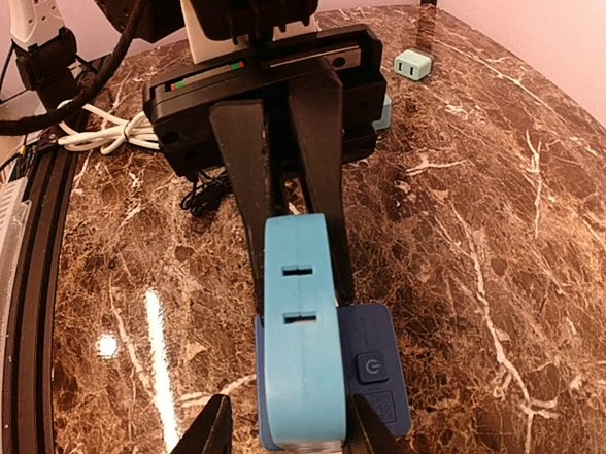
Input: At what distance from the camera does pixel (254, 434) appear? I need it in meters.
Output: 0.192
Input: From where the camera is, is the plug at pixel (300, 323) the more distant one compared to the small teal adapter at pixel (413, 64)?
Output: nope
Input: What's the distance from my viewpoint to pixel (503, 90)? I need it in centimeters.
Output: 42.0
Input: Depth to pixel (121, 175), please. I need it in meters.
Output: 0.345
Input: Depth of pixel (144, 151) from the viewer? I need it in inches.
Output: 14.5
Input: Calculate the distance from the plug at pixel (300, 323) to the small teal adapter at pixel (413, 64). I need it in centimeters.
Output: 43.7
